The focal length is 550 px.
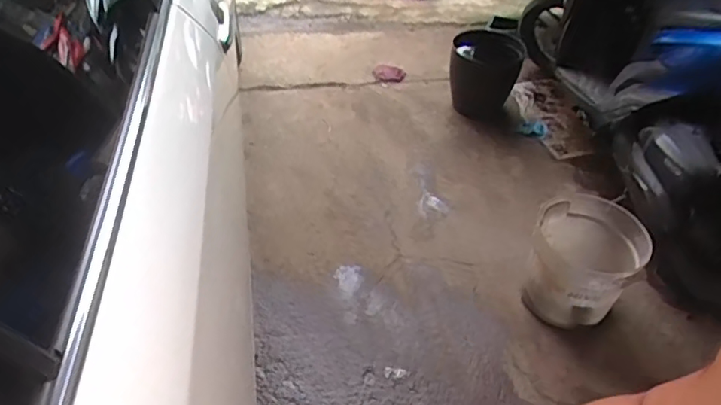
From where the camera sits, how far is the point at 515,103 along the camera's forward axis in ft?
7.473

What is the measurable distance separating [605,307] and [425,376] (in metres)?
0.533

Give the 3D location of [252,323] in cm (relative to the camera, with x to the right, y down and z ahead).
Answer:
(-30.9, 34.5, 157.5)

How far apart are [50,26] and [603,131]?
5.488 ft

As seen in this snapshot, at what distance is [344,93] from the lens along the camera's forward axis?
242.1 centimetres

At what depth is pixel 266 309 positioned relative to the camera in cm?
162.5

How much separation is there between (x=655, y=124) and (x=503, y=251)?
0.570 m

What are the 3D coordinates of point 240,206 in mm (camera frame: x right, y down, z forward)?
(-392, 14, 1799)

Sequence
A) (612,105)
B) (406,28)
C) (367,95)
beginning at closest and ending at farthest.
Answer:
(612,105), (367,95), (406,28)

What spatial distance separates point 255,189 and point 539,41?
1349 millimetres

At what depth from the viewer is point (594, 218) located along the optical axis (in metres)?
1.563

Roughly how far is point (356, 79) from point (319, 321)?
1251 millimetres

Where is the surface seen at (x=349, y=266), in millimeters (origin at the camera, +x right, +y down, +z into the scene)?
(-35, 203, 1756)

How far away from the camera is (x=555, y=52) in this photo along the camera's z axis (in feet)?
7.581

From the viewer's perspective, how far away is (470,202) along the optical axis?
1.909 m

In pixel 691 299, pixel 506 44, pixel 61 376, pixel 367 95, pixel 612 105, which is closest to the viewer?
pixel 61 376

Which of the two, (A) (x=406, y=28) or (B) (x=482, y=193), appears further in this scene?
(A) (x=406, y=28)

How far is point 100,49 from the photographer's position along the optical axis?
1444 millimetres

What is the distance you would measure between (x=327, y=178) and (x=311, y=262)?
1.301 ft

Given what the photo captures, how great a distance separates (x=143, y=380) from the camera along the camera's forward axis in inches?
54.92

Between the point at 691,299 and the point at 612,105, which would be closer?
the point at 691,299

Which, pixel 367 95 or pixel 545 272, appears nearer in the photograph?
pixel 545 272

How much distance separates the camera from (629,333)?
1583 millimetres
